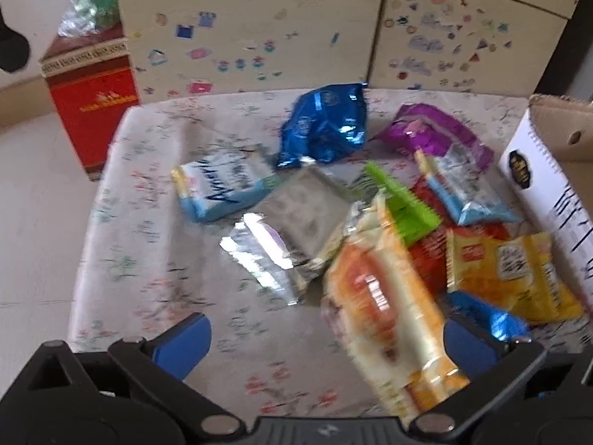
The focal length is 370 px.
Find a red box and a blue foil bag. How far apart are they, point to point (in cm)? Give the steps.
Red box: at (88, 75), depth ≈ 45.8 cm
Blue foil bag: at (325, 128), depth ≈ 29.2 cm
Offset in the image plane ≈ 42.0 cm
Depth offset = 45.8 - 29.2 = 16.6 cm
Straight-line distance = sqrt(offset in the image plane^2 + depth offset^2) = sqrt(42.0^2 + 16.6^2) = 45.2 cm
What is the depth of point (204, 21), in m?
0.30
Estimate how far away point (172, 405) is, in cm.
6.4
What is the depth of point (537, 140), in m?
0.28
